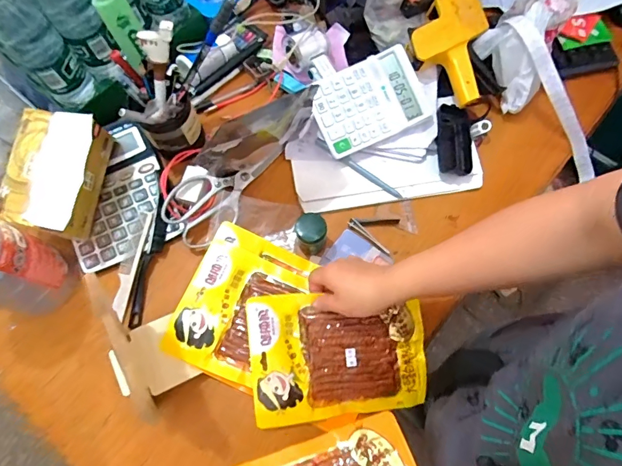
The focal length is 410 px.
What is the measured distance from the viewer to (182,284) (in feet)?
1.937

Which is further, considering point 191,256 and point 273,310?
point 191,256

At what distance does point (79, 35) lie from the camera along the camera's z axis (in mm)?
564

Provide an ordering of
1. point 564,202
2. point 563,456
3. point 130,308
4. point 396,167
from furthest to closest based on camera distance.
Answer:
1. point 396,167
2. point 130,308
3. point 564,202
4. point 563,456

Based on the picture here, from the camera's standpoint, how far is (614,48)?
68.2 centimetres

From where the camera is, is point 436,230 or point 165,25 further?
point 436,230

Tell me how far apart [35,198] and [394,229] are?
475 mm

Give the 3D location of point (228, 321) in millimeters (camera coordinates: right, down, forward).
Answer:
(-109, 117, 541)

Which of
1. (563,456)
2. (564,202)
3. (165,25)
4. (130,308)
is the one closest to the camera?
(563,456)

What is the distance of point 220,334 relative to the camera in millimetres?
536

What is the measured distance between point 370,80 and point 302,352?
39.9 cm

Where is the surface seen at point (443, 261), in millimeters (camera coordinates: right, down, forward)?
(131, 28, 408)

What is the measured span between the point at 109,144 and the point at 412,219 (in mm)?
451

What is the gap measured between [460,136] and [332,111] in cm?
19.8

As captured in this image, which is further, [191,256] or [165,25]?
[191,256]

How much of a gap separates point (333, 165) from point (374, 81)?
0.136 meters

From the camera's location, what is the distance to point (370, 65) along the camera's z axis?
615 mm

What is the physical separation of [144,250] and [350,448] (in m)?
0.375

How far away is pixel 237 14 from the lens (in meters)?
0.711

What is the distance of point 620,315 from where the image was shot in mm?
234

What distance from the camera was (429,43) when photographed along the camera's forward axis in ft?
1.974

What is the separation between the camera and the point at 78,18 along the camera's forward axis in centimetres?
54.9

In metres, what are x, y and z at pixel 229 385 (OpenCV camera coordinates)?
(-0.104, 0.195, 0.526)
